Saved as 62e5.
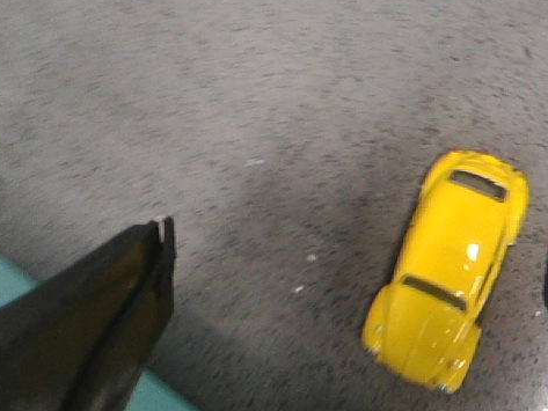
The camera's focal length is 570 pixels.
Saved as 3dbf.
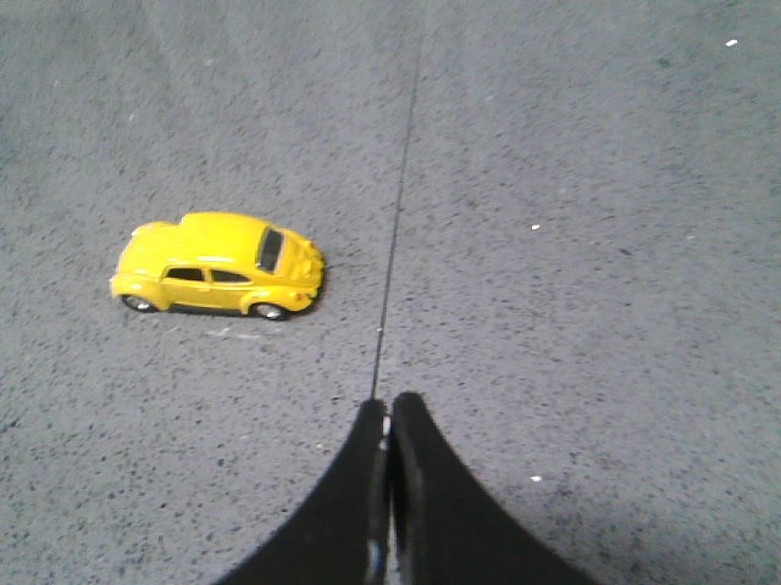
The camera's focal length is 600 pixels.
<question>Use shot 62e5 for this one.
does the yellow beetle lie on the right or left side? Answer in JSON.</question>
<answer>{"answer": "right"}</answer>
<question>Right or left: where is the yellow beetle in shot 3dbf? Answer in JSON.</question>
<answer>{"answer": "left"}</answer>
